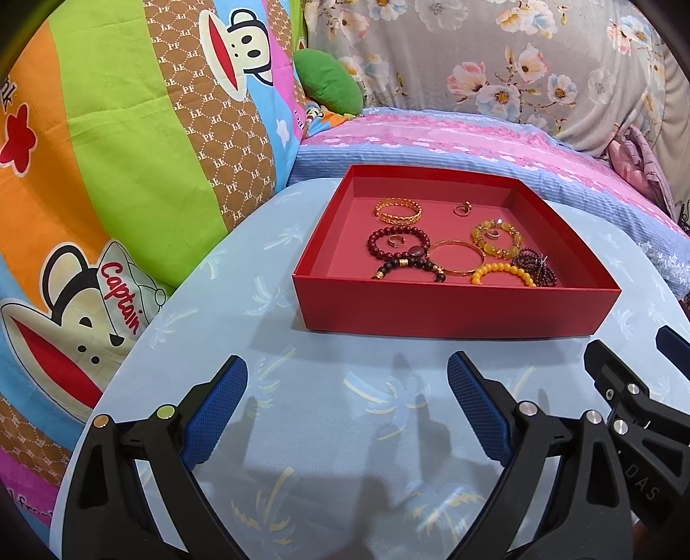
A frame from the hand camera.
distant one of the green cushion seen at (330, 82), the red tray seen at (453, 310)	The green cushion
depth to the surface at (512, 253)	23.1 cm
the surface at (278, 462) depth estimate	11.5 cm
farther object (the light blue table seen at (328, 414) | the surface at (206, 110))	The surface at (206, 110)
